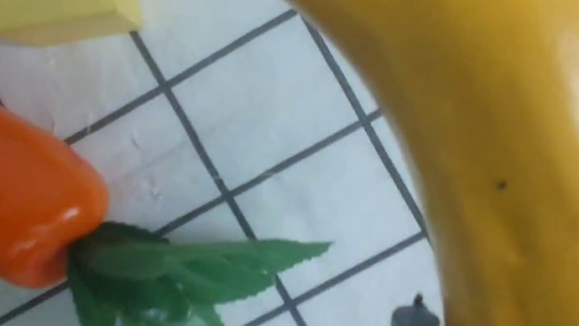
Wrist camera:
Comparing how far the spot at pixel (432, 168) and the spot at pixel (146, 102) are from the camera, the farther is the spot at pixel (146, 102).
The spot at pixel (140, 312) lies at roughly 18.6 cm from the camera.
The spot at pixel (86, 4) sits 20.0 cm from the camera.
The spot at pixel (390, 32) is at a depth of 7.6 cm.
